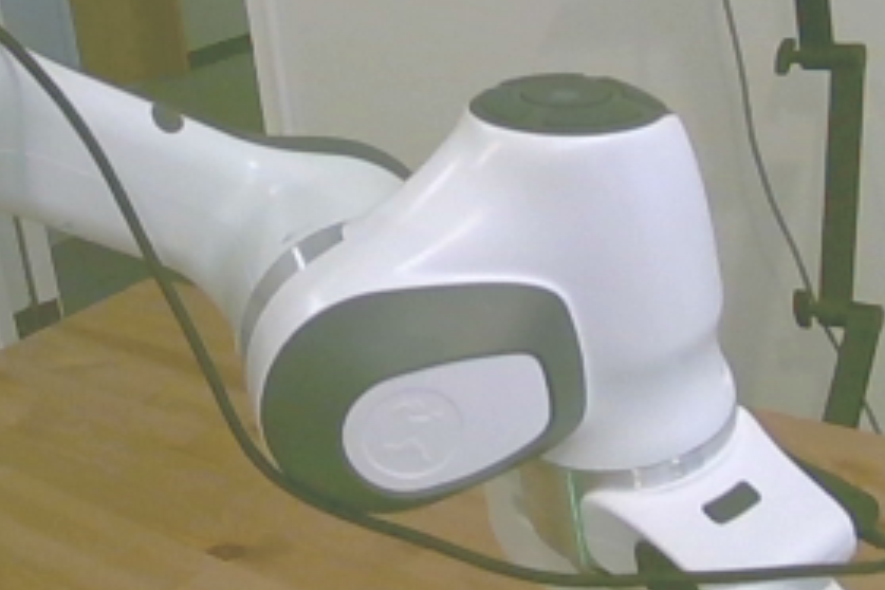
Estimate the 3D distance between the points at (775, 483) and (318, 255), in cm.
18.2
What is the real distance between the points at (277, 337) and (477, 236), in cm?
7.4
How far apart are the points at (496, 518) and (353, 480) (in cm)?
20.0
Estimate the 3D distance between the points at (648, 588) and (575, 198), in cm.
14.7
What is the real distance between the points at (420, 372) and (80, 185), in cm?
16.1
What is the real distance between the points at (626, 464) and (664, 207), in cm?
9.5
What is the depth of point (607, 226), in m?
0.406
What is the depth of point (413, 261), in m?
0.407
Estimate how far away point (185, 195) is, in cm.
49.4
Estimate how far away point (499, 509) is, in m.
0.573
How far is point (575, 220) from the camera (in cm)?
40.5
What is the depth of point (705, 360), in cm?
43.8
